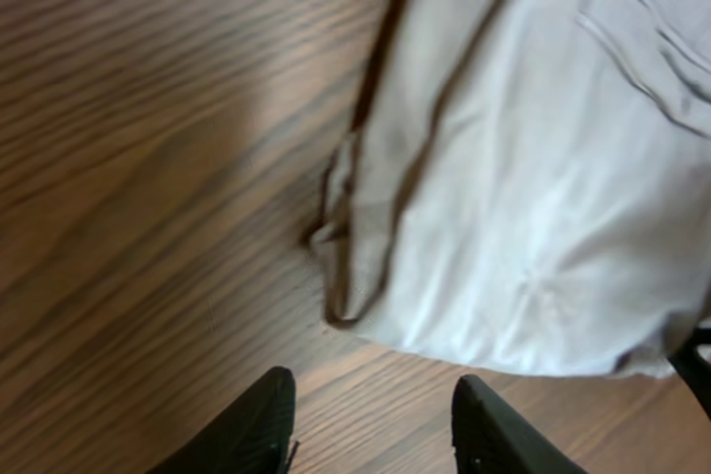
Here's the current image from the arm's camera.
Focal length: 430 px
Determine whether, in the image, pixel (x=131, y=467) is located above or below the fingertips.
Below.
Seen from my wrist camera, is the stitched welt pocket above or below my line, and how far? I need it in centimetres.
Up by 3.9 cm.
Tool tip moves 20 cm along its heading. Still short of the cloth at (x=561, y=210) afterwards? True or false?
False.
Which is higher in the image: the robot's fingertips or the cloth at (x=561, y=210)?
The cloth at (x=561, y=210).
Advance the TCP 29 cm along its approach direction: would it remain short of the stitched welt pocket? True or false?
False.
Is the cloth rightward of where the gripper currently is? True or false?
True.
